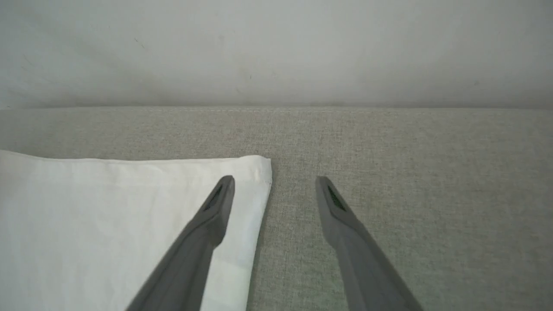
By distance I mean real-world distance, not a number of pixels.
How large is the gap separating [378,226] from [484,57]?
0.756 ft

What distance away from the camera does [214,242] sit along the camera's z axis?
0.082 metres

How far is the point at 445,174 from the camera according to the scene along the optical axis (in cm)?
14.5

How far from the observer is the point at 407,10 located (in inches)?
7.15

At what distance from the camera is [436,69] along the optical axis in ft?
0.785

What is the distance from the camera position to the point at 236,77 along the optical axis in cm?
29.3

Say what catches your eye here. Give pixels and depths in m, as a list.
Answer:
- bare grey counter (410, 172): 0.149 m

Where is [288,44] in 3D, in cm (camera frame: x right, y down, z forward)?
(1.5, -12.0, 23.1)

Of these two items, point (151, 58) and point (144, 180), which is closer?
point (144, 180)

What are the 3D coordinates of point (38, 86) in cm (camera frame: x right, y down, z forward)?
(-42.6, -12.4, 36.0)

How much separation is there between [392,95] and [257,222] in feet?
0.845

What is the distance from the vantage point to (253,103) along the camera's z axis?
1.124 feet

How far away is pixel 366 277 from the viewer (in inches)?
2.36

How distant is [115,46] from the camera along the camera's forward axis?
10.13 inches

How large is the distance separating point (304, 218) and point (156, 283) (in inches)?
4.02

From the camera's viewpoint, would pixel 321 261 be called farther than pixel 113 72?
No

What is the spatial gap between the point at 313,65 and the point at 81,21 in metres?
0.267

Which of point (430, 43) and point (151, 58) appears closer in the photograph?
point (430, 43)
